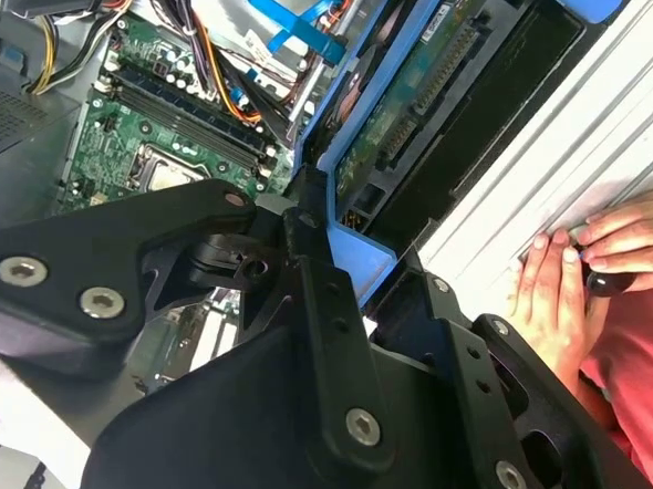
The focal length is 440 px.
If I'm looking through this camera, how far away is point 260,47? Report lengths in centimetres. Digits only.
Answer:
30.9
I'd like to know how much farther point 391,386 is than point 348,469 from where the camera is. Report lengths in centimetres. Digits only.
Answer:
2.4
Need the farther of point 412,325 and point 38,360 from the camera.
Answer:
point 412,325
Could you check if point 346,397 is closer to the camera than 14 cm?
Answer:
Yes
